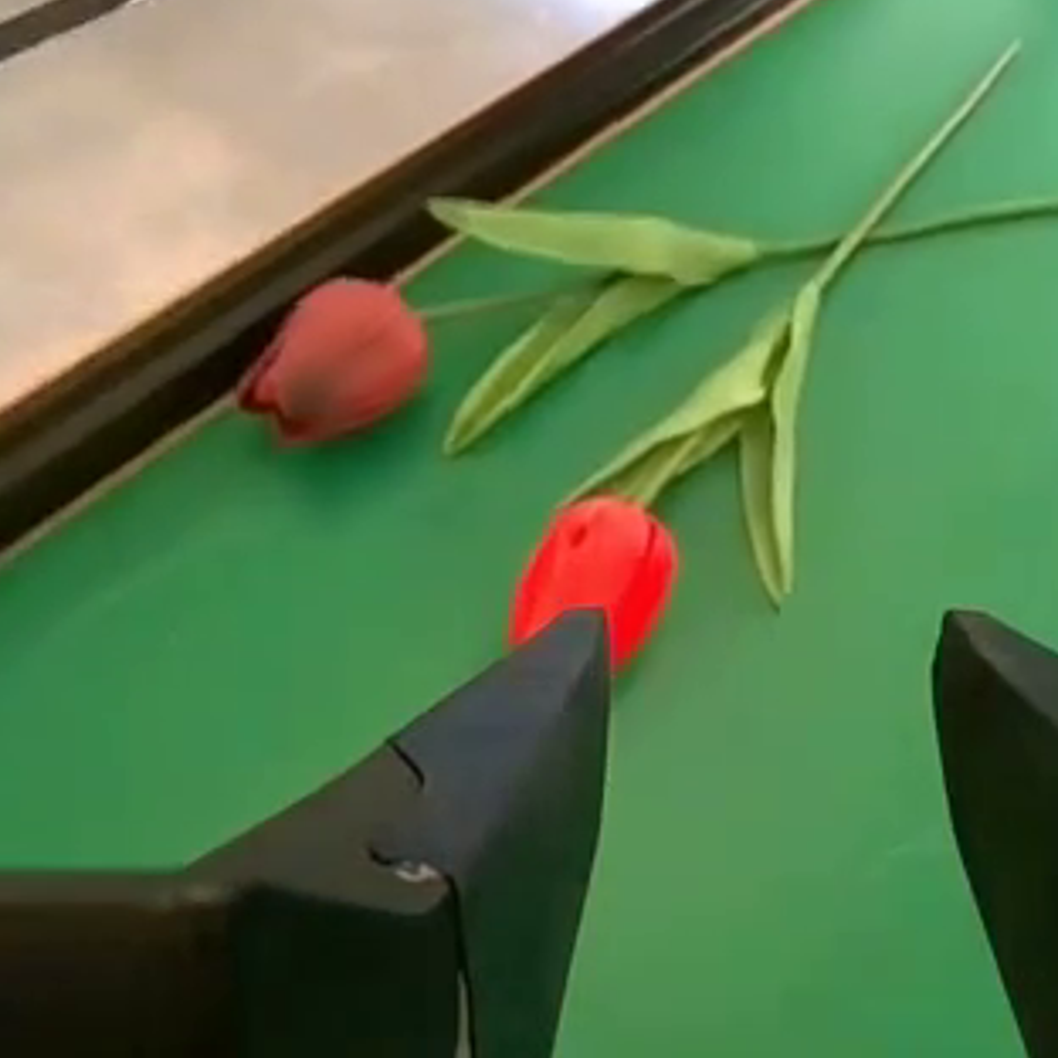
In a top-to-bottom list of what's in the photo, would the maroon tulip @ (337, 357) be placed ahead of the bright red tulip @ (598, 578)? yes
In a left-right flipped copy of this picture, which side would the bright red tulip @ (598, 578) be on relative to the maroon tulip @ (337, 357), right or left? left
Starting at the bright red tulip @ (598, 578) in the picture, which horizontal direction leads away from the maroon tulip @ (337, 357), left or right? right
